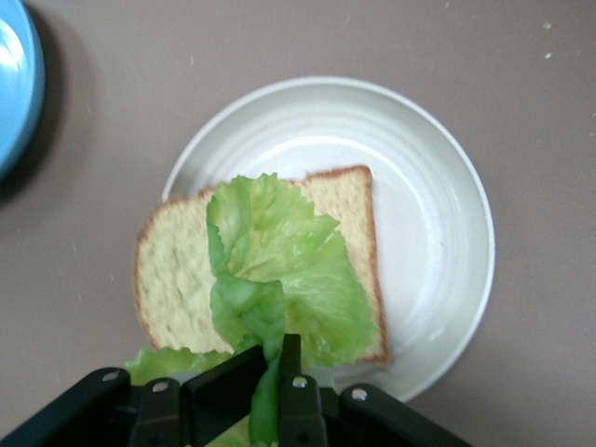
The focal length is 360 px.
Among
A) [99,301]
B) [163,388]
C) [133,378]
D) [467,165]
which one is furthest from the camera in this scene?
[99,301]

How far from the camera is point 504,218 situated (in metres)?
0.218

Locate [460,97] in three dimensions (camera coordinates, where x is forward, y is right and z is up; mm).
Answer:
(229, 102, 82)

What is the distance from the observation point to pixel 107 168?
269 millimetres

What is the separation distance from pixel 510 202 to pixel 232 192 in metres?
0.168

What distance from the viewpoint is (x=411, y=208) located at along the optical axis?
0.728ft

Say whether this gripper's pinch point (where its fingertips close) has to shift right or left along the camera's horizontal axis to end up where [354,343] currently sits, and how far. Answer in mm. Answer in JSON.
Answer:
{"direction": "right", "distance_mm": 37}

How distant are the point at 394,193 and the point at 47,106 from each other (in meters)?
0.275

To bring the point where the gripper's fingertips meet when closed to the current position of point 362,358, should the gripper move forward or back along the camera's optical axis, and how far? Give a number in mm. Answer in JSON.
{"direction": "forward", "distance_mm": 41}

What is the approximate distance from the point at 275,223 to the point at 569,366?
0.189 metres

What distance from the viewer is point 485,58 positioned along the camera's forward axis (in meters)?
0.227

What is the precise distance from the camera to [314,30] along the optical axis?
249 mm

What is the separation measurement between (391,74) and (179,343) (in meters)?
0.213

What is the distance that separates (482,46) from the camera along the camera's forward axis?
0.228 m

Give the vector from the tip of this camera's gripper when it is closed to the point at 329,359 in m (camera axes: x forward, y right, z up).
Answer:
(0.010, 0.025, -0.006)

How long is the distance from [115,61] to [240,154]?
135 millimetres

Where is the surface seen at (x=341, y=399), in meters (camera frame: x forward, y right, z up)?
(0.113, 0.013, -0.055)

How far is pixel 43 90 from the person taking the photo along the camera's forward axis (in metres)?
0.274

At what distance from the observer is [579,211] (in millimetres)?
211

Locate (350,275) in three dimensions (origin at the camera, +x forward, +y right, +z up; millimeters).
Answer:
(182, 25, -25)

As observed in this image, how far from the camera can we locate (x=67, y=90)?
0.281 metres

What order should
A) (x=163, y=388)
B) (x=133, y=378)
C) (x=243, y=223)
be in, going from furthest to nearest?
1. (x=243, y=223)
2. (x=133, y=378)
3. (x=163, y=388)

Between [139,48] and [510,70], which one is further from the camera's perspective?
[139,48]

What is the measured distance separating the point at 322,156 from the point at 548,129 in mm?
139

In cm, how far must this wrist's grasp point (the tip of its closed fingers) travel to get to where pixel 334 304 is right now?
3.6

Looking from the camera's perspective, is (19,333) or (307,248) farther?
(19,333)
